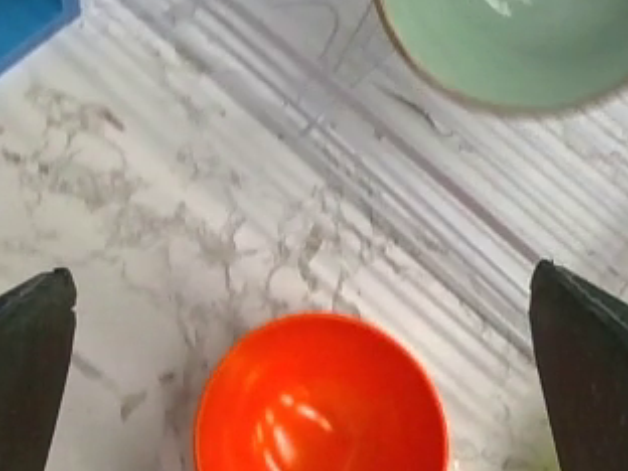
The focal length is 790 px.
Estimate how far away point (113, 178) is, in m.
0.440
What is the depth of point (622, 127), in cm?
51.7
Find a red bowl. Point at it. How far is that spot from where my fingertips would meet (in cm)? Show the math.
Where the fingertips would meet: pixel (300, 286), depth ≈ 14.9 cm
Red bowl: pixel (323, 445), depth ≈ 36.8 cm
Ahead = object depth - fingertip depth = 36.8 - 14.9 = 21.9 cm
Right of the fingertips ≈ 0.8 cm
Down from the fingertips ≈ 10.2 cm
Straight-line distance = √(ahead² + right² + down²) = √(21.9² + 0.8² + 10.2²) = 24.2 cm
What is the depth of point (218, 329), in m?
0.413
